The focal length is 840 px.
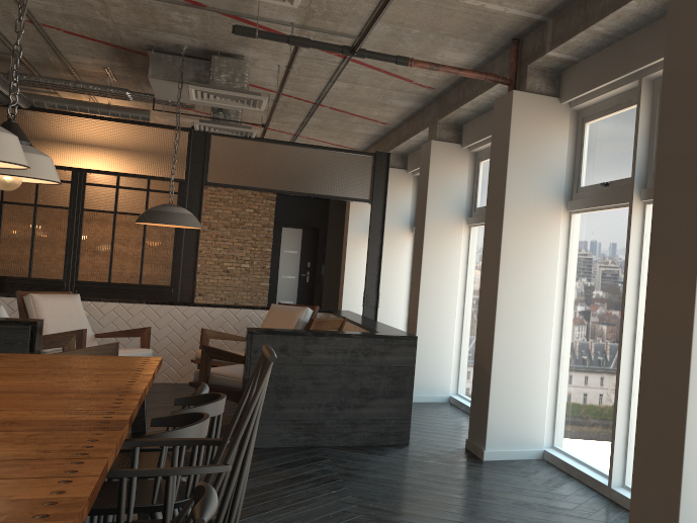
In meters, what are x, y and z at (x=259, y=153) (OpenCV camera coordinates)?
(-0.94, -1.24, 10.65)

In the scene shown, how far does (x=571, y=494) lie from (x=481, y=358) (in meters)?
1.51

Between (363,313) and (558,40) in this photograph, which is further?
(363,313)

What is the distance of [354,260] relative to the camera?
14390mm

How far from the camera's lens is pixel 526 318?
6.09 meters

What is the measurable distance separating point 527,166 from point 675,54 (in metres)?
2.46

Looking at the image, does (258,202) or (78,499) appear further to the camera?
(258,202)

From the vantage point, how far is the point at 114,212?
37.7 ft

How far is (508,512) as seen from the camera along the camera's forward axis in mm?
4678

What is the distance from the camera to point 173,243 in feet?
37.9

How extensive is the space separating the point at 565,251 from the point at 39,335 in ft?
11.3

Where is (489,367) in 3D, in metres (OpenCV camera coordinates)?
(0.97, 0.76, 6.11)

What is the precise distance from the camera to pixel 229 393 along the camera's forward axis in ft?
23.3

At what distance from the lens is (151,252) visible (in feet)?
37.9

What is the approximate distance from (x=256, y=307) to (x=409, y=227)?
8.72ft

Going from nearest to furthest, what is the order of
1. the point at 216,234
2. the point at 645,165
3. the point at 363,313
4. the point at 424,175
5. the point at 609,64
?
the point at 645,165 < the point at 609,64 < the point at 424,175 < the point at 363,313 < the point at 216,234

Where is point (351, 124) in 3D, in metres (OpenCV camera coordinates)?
(0.06, -1.71, 11.21)

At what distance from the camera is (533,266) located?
6092 millimetres

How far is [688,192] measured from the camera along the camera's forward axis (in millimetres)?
3418

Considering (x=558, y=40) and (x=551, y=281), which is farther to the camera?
(x=551, y=281)

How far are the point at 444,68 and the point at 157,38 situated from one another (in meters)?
2.91

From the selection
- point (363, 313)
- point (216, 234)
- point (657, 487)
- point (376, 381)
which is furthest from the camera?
point (216, 234)

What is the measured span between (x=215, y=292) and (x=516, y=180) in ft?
32.2
